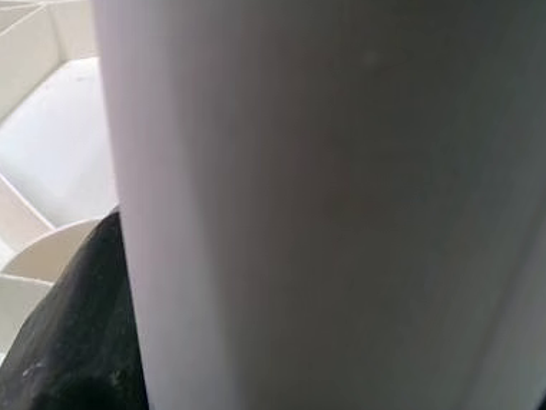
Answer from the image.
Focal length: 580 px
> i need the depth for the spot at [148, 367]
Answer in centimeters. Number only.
6.2
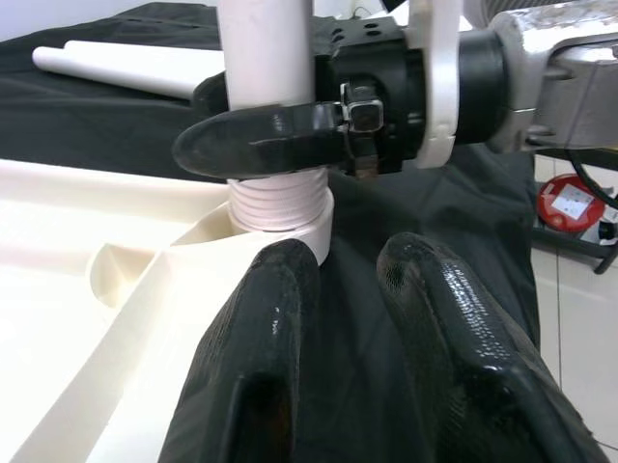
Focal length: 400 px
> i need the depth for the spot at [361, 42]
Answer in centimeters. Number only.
15.1
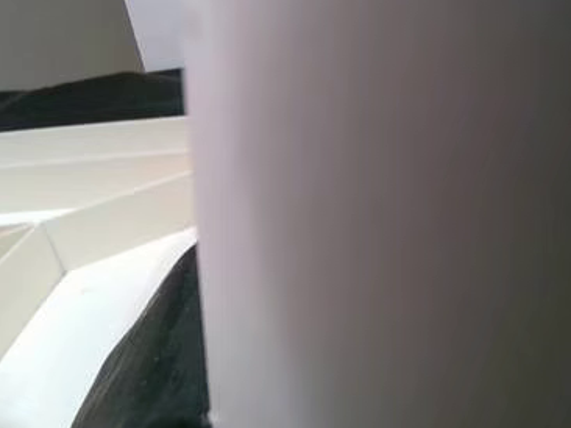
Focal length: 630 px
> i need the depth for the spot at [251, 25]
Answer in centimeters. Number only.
5.6
